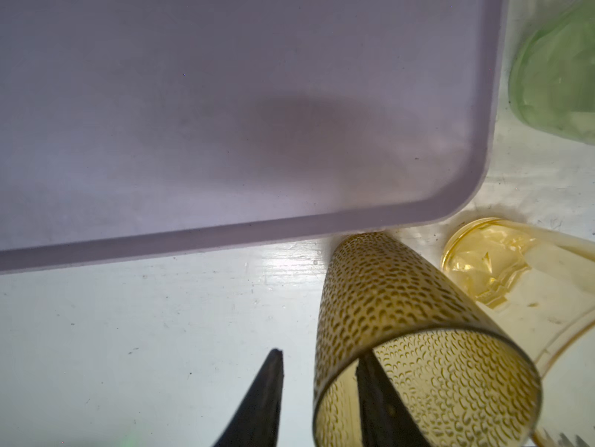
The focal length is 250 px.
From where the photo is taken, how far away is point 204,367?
0.21 meters

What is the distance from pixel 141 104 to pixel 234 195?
0.06m

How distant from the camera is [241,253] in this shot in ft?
0.56

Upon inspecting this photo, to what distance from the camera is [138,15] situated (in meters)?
0.13

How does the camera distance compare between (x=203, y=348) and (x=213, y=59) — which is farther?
(x=203, y=348)

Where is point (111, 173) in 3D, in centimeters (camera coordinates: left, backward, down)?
(10.5, -15.3, -2.7)

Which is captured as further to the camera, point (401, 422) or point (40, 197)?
point (40, 197)

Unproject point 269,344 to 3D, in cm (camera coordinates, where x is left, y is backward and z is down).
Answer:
(2.1, -19.9, 8.7)

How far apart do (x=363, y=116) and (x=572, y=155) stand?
0.13 m

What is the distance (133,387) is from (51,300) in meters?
0.09

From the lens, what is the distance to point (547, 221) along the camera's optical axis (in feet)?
0.50

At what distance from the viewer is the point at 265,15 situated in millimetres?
122

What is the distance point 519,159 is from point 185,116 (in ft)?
0.65

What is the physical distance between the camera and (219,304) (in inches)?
7.36

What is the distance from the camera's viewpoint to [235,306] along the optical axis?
0.19 metres

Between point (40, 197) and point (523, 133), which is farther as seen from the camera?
point (40, 197)

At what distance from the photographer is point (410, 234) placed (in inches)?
6.34

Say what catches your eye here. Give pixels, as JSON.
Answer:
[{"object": "dimpled brown glass", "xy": [389, 294]}]
